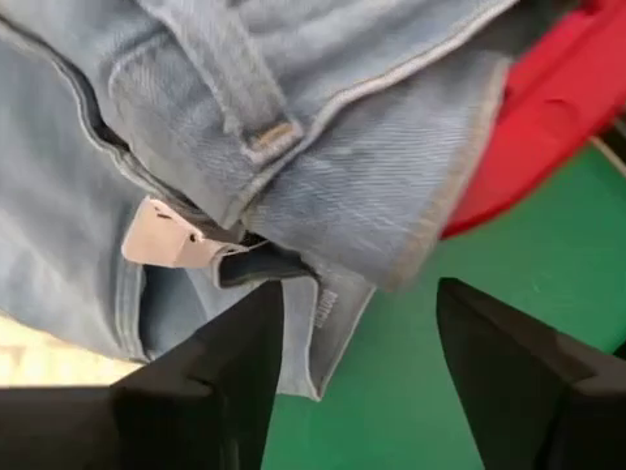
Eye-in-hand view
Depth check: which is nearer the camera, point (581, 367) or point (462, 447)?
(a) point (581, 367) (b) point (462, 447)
a
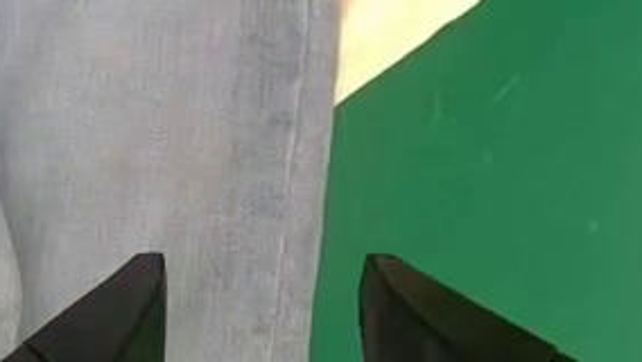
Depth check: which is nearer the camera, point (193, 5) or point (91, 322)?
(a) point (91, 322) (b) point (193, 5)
a
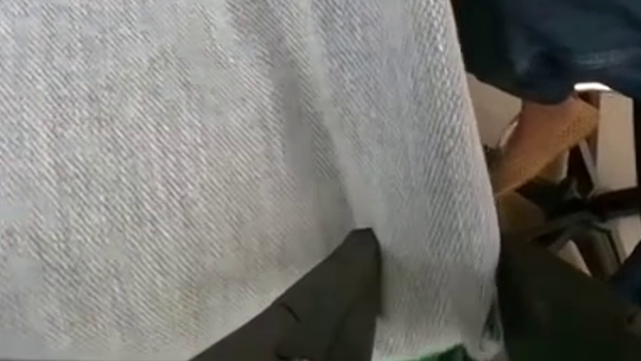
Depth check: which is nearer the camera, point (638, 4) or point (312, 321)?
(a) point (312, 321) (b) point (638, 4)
a
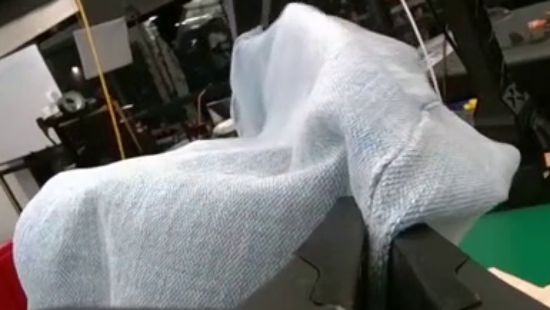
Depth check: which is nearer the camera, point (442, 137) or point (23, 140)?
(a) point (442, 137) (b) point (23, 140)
a
